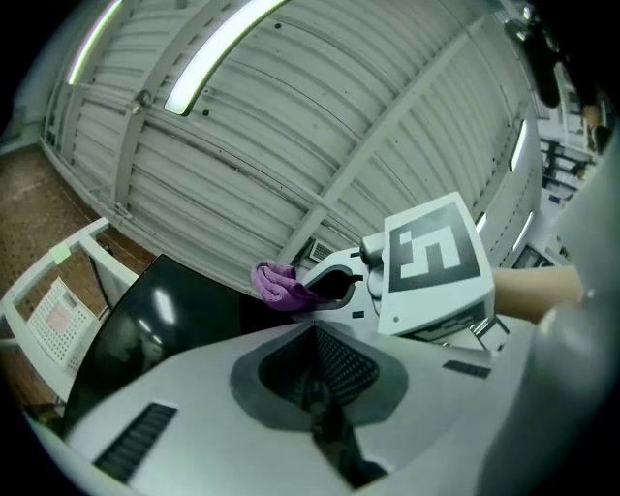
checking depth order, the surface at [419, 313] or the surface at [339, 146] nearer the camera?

the surface at [419, 313]

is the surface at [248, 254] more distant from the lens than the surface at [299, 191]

yes

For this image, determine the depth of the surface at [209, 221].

1.25 meters

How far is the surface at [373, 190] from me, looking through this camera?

1.28 meters

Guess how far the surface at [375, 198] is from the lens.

1.32 meters

